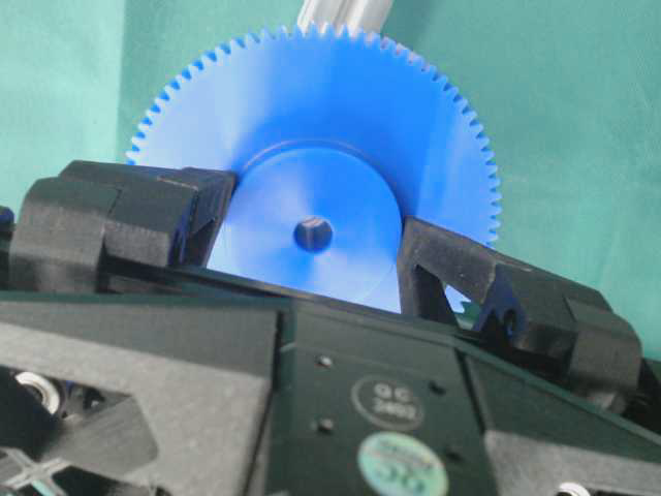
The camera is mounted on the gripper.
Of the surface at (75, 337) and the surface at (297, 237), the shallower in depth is the surface at (75, 337).
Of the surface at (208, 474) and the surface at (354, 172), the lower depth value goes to the surface at (208, 474).
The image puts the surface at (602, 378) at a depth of 120 mm.
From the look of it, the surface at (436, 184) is 181 mm from the camera.
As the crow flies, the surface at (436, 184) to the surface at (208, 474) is 113 mm.
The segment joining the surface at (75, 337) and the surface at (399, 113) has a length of 111 mm.
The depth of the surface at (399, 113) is 174 mm.
